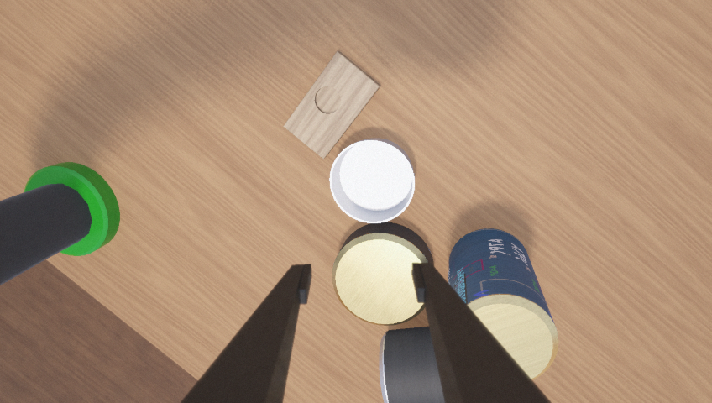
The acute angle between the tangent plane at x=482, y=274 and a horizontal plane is 90°.
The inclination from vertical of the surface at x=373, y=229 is 1°.
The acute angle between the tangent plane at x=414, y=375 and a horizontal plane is 33°.
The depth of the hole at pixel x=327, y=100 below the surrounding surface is 0.4cm.
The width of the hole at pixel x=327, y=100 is 2.2cm.
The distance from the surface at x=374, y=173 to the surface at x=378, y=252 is 6.5cm.
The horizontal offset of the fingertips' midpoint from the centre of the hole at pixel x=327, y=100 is 7.6cm.
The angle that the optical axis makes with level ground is 70°.
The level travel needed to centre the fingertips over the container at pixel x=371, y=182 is 4.0cm.
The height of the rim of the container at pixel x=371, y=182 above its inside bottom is 2.2cm.
